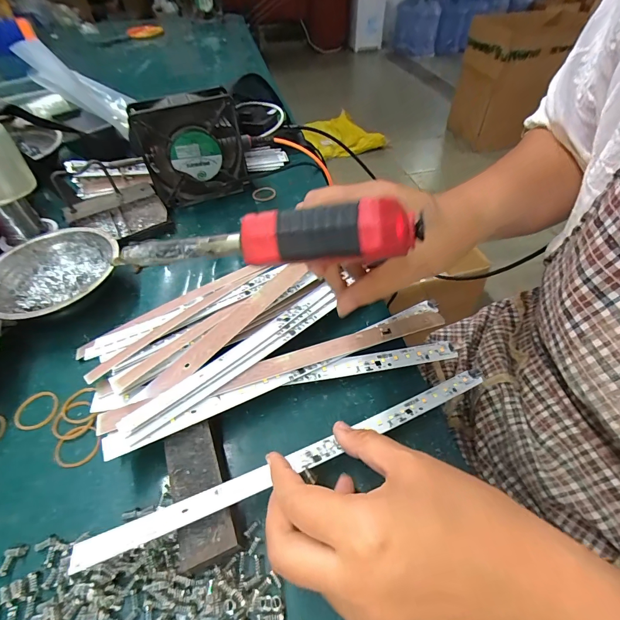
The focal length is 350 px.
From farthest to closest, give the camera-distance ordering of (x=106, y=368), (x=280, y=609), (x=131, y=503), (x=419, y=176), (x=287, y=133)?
(x=419, y=176) → (x=287, y=133) → (x=106, y=368) → (x=131, y=503) → (x=280, y=609)

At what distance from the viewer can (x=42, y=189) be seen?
19.85 inches

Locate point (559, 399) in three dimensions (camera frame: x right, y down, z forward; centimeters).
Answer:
(18.6, 6.6, 26.1)

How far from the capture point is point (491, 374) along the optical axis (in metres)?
0.306

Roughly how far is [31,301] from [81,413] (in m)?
0.148

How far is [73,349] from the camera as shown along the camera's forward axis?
326mm

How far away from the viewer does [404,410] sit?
258mm

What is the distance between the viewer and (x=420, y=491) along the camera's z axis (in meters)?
0.170

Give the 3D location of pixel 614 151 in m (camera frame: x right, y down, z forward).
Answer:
(0.187, -0.097, 0.215)

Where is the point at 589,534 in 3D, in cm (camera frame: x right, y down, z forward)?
(18.6, 14.9, 23.4)

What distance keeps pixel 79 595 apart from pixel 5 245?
0.418 m

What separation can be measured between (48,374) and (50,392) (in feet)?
0.059

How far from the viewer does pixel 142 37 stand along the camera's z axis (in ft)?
4.163

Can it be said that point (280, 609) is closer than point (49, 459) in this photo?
Yes

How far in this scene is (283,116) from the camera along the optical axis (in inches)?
22.45

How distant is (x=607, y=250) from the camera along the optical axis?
0.658 feet

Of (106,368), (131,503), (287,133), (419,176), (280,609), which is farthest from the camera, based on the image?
(419,176)

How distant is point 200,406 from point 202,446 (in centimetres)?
2.7

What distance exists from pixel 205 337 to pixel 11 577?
0.602ft

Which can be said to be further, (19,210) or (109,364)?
(19,210)

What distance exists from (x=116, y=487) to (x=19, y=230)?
36.1 cm

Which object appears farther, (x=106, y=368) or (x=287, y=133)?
(x=287, y=133)

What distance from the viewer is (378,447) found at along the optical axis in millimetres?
204
